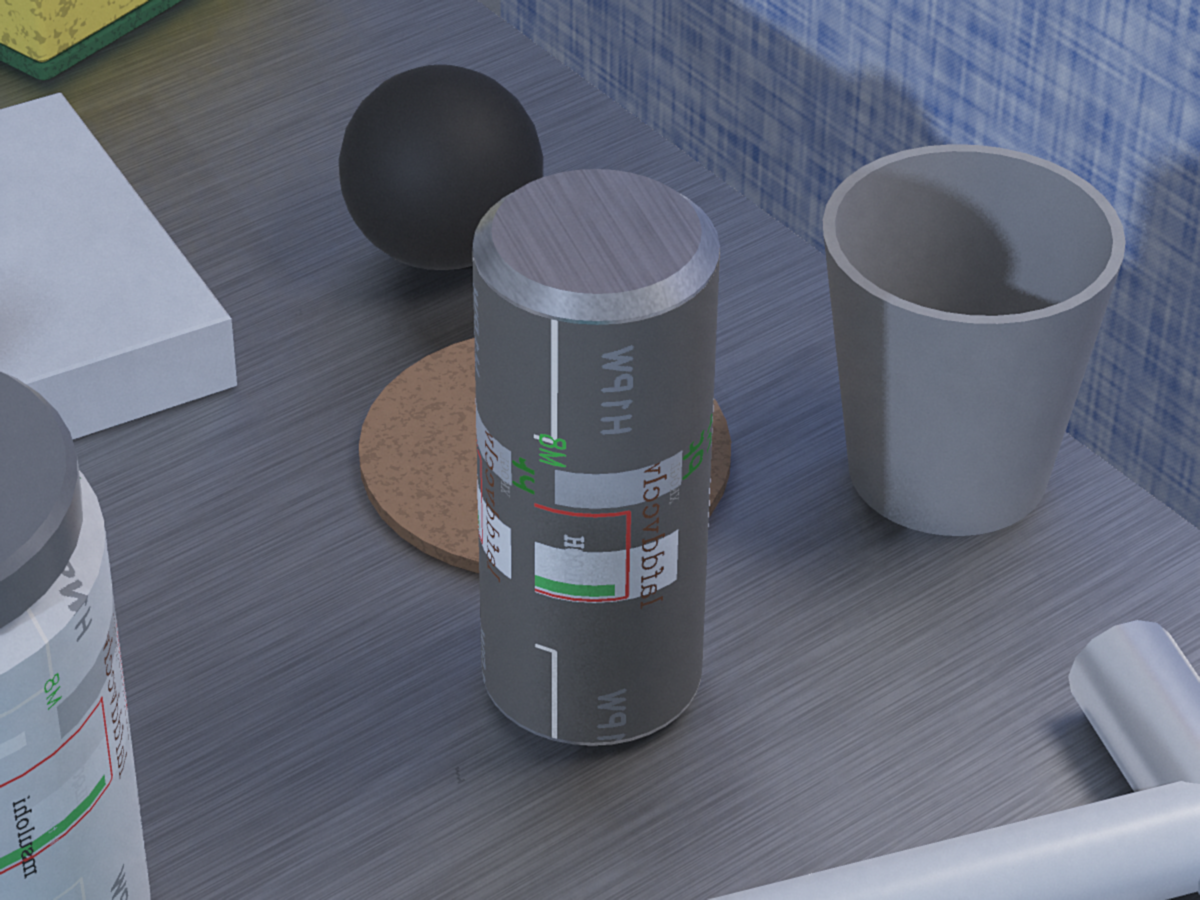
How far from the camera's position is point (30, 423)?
61.4 cm

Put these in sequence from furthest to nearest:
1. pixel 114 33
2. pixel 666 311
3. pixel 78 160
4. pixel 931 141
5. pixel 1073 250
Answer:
pixel 931 141 → pixel 114 33 → pixel 78 160 → pixel 1073 250 → pixel 666 311

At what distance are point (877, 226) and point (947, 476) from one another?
0.067 meters

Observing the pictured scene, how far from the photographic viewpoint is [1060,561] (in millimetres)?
791

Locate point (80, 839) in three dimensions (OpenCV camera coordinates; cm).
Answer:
(-10.5, 7.9, 63.3)

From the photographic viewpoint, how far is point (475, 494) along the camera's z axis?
0.803 metres

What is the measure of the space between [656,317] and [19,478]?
139 mm

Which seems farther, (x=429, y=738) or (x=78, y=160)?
(x=78, y=160)

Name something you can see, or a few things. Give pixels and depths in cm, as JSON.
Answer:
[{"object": "ball", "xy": [434, 162], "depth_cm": 84.2}]

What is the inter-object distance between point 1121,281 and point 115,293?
1.282ft

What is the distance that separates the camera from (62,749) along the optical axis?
24.19 inches

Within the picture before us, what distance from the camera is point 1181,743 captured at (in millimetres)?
707

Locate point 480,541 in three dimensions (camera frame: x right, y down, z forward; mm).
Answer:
(-27, 21, 721)

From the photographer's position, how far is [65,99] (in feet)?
2.961

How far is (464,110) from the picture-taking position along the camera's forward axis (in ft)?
2.776

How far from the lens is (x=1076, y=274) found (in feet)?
2.591

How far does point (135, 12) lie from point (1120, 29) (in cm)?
31.7

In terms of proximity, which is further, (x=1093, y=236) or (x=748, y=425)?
(x=748, y=425)
